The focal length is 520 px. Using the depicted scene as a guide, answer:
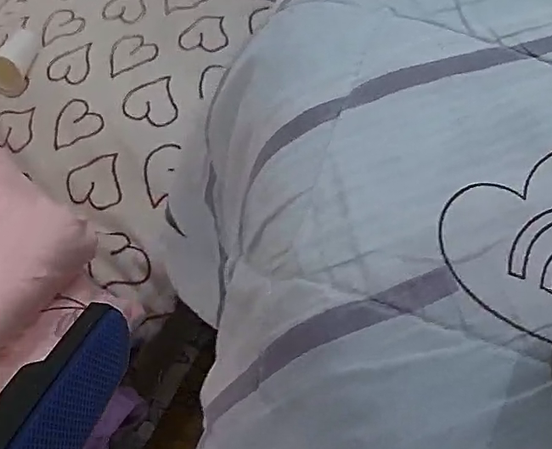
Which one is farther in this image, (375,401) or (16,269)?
(16,269)

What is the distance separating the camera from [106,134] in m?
0.702

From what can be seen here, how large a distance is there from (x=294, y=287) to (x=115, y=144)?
0.618m

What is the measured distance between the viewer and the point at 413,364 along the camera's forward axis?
0.378 feet

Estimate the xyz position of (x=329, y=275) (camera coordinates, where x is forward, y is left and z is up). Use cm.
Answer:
(12.9, -1.3, -1.3)

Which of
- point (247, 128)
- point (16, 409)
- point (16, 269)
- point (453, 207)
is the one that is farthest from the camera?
point (16, 269)

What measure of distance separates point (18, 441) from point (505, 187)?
0.128 metres

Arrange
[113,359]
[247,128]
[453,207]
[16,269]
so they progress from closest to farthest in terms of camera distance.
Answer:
1. [113,359]
2. [453,207]
3. [247,128]
4. [16,269]

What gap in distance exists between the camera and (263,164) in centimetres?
15.6

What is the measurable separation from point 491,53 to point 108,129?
0.637 m

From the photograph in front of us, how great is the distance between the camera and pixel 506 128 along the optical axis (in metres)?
0.141

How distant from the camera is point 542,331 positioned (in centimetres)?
11.3

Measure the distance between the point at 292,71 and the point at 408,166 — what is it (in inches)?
2.04

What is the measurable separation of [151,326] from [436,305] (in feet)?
1.753

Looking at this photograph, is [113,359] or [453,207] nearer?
[113,359]

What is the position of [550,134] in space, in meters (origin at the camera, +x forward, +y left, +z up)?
(0.139, -0.081, 0.025)

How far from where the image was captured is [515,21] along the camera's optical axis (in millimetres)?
163

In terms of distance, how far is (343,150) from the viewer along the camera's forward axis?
0.469 feet

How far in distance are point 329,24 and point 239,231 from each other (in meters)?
0.076

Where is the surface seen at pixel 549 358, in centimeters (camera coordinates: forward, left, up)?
(11.0, -6.3, -3.4)

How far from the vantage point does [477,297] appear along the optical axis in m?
0.119

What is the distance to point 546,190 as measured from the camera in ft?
0.427
